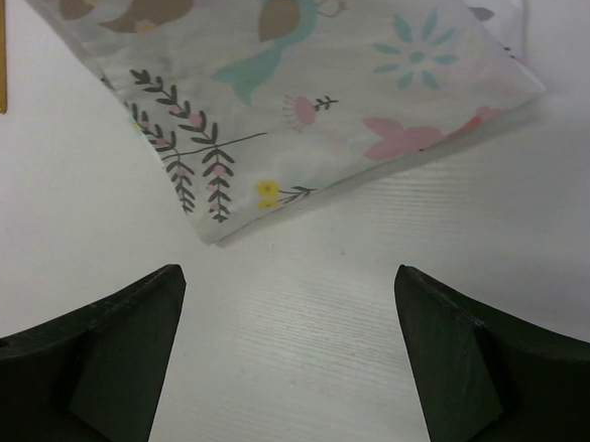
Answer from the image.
**Question:** How far away does pixel [441, 343] sit from the point where this was shot? Report lengths in cm. Round it. Tell me briefly.
**Answer:** Roughly 10 centimetres from the viewpoint.

**Question:** What's the range from the camera to pixel [209, 395]? Report lengths in cm. Round it. Tell me briefly.
**Answer:** About 30 centimetres from the camera.

**Question:** Camera-to-pixel [120, 245] range? Report lengths in cm. Round it. Tell me briefly.
**Answer:** Approximately 33 centimetres.

**Question:** Which is closer: pixel [528, 437], pixel [571, 221]? Answer in a sentence.
**Answer:** The nearer one is pixel [528, 437].

